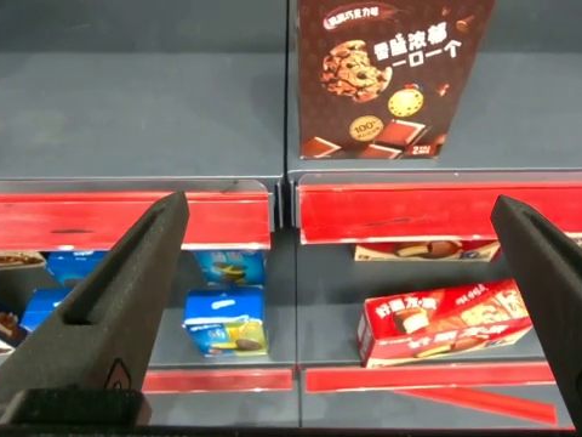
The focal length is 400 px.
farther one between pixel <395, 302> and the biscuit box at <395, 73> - Pixel <395, 302>
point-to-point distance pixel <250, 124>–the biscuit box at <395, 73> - 11.5cm
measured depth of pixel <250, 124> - 28.2cm
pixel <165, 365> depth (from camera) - 56.3cm
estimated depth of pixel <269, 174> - 25.5cm
